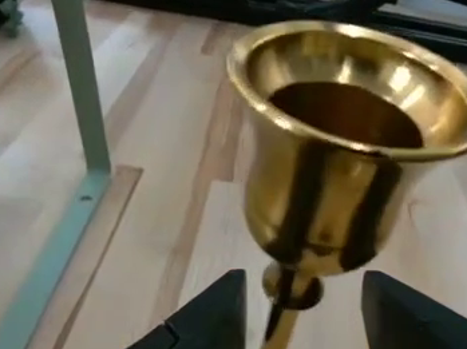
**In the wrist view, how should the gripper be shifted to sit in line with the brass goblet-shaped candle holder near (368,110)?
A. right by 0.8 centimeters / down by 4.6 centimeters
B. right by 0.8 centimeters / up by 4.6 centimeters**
B.

